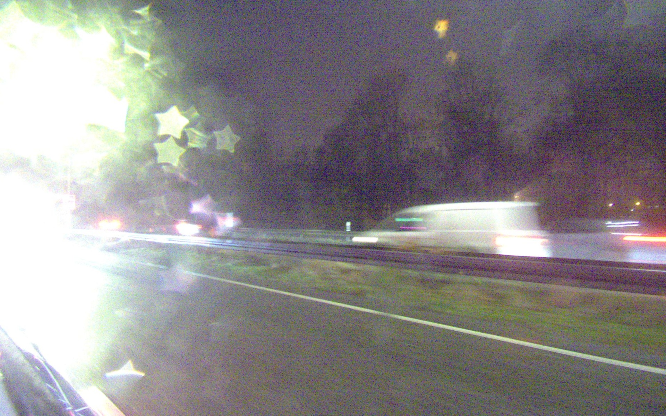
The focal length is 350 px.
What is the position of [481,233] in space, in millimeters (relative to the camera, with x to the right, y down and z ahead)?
(3711, 629, 8375)

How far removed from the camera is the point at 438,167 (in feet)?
104

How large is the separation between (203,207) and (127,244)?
71.8ft

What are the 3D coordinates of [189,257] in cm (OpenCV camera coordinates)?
(-449, 161, 1121)

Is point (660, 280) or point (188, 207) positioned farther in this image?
point (188, 207)

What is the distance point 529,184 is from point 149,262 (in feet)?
65.2

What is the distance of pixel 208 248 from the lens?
11.0 metres

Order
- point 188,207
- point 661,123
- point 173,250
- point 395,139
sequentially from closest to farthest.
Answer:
point 173,250
point 661,123
point 395,139
point 188,207

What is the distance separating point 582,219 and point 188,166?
42.9m

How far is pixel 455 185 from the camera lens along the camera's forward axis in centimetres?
3104

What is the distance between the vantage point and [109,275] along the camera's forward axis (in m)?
8.72

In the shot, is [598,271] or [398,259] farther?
[398,259]

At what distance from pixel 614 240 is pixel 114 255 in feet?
53.8

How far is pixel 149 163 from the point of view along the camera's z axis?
5690 centimetres

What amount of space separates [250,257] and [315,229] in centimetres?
1608

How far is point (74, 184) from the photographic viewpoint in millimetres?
23715

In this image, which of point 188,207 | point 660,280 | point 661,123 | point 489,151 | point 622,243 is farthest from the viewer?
point 188,207

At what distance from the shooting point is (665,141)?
1391 centimetres

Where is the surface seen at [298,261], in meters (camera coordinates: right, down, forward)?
(-0.81, 1.51, 9.74)

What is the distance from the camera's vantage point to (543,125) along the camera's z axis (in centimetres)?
1938

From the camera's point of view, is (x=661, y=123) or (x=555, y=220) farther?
(x=661, y=123)

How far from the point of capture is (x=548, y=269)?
4.97 metres

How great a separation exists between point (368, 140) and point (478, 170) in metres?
12.3
